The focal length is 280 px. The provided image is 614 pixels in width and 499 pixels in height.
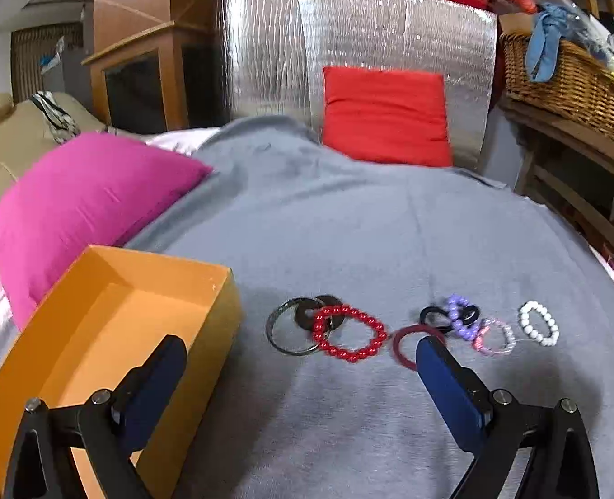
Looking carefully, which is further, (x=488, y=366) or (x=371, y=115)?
(x=371, y=115)

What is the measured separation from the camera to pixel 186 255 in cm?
34.1

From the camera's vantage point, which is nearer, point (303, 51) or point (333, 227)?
point (333, 227)

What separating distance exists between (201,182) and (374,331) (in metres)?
0.38

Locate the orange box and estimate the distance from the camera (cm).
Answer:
(86, 355), 19.9 cm

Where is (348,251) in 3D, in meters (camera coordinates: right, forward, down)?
(0.051, 0.343, 0.002)

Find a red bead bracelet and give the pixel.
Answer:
[350, 332]

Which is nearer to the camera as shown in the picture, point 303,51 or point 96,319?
point 96,319

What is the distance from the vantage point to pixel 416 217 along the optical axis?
0.42 metres

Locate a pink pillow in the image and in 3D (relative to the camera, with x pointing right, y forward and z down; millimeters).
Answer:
(86,206), at (-292, 280, -60)

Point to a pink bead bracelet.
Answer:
[494, 337]

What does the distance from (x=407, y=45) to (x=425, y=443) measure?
103.0 centimetres

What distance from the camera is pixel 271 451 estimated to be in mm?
156

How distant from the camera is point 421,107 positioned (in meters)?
0.73

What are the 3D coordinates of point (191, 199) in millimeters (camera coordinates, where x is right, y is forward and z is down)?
(-187, 417, -83)

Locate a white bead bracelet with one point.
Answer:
(538,323)

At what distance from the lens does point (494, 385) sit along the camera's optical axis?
0.18 metres

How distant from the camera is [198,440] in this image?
0.521ft

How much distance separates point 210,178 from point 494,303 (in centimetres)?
47.5

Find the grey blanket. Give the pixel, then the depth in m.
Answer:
(344, 229), 0.383 m

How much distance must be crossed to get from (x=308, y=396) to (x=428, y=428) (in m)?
0.10

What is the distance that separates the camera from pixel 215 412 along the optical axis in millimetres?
179

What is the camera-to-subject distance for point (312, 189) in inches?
19.34
